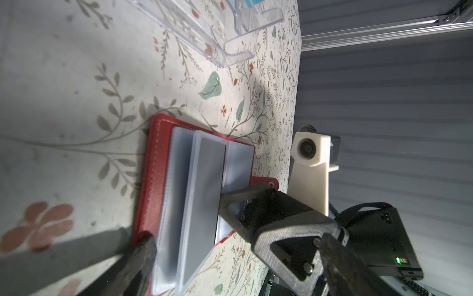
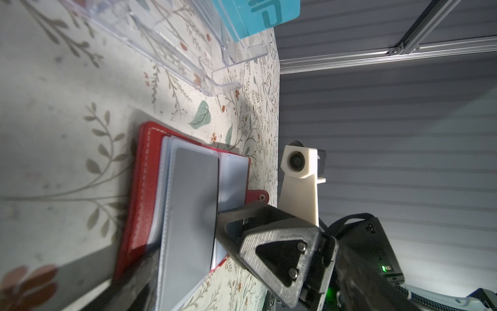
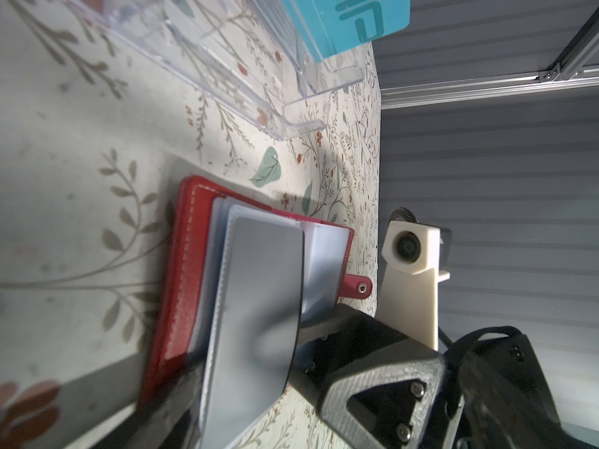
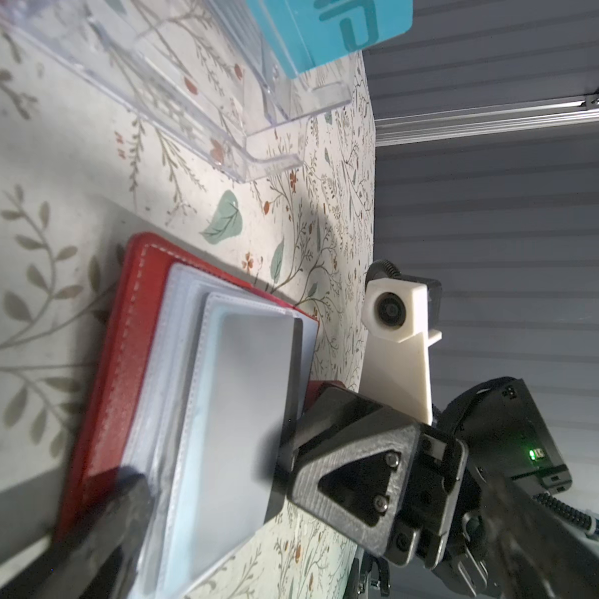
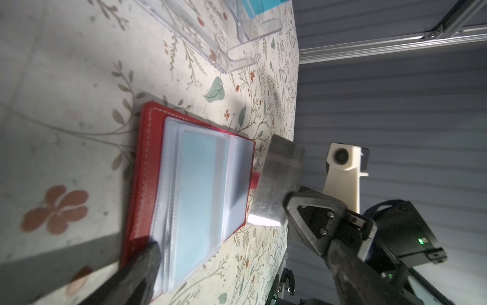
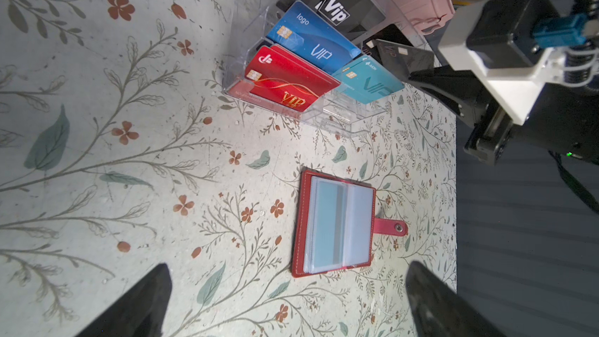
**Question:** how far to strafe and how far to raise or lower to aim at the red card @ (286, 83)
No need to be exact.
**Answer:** Right: 0 cm, up: 4 cm.

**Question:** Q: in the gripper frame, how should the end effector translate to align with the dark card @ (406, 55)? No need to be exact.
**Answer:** Right: 13 cm, up: 5 cm.

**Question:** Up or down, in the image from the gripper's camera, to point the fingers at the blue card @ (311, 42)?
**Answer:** Up.

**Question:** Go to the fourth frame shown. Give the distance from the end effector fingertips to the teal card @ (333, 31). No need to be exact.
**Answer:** 15 cm.

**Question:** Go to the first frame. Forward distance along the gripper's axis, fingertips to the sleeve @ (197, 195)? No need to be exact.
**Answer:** 3 cm.

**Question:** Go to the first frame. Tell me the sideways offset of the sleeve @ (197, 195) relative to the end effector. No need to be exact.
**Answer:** Left: 3 cm.

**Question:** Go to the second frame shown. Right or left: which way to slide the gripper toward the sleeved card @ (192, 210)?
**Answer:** Left.

